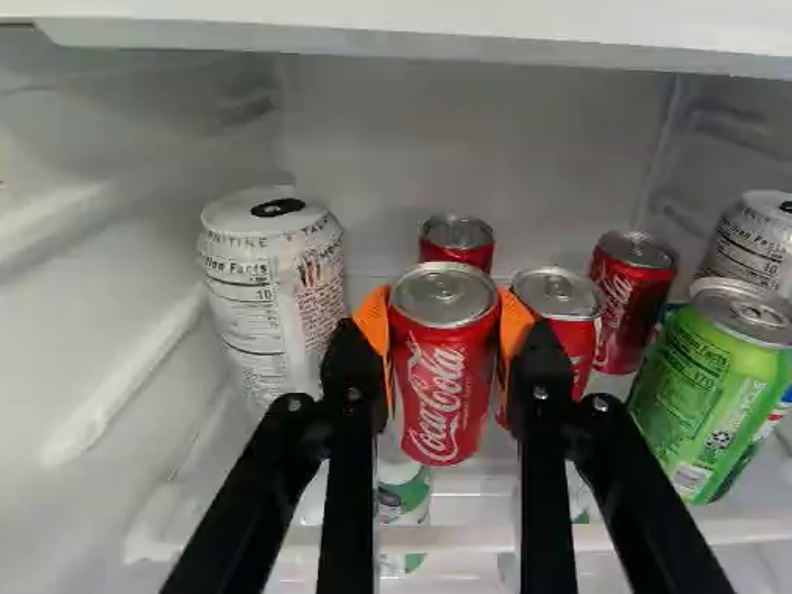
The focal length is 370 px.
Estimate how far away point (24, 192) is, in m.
0.130
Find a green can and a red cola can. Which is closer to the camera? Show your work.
Green can: at (716, 371), depth ≈ 17.0 cm
Red cola can: at (446, 301), depth ≈ 14.5 cm
Comparison: 14.5 < 17.0
Answer: red cola can
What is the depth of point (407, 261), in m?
0.435
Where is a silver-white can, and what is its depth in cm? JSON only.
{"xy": [268, 245], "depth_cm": 15.6}
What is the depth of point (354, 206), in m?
0.404
